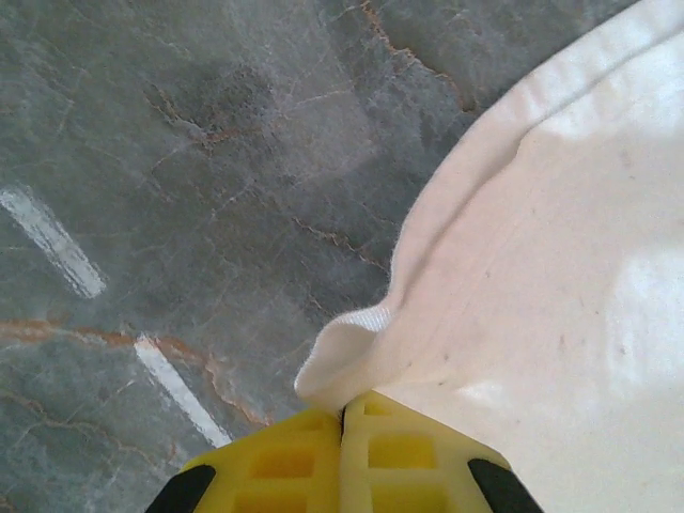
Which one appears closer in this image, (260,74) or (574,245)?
(260,74)

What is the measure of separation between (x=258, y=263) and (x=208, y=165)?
0.033 metres

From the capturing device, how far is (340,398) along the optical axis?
3.47 inches

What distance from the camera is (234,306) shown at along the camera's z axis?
0.134m

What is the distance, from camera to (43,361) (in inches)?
4.85

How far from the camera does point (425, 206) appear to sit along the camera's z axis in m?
0.138

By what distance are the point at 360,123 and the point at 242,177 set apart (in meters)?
0.039

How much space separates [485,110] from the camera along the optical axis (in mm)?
135

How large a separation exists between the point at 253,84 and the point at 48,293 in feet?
0.270

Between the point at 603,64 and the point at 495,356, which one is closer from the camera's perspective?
the point at 603,64

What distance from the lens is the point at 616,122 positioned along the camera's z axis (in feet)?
0.470

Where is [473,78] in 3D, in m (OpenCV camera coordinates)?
(0.043, -0.056, 0.131)

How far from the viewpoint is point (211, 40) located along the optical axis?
0.109 metres

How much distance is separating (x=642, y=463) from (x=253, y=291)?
21.5 centimetres

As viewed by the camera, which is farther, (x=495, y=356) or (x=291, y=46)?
(x=495, y=356)

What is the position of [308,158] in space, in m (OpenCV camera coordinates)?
(-0.008, -0.029, 0.125)

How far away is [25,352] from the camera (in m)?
0.121

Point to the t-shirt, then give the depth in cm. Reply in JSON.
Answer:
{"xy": [535, 267], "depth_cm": 15.5}
